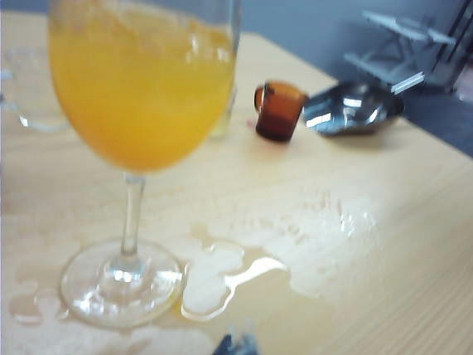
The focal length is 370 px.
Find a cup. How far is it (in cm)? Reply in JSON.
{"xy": [278, 101], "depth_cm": 45.6}
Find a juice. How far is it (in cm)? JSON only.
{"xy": [142, 74], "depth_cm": 13.6}
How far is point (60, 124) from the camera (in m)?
0.38
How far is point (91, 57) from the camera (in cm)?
13.3
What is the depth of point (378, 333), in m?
0.28
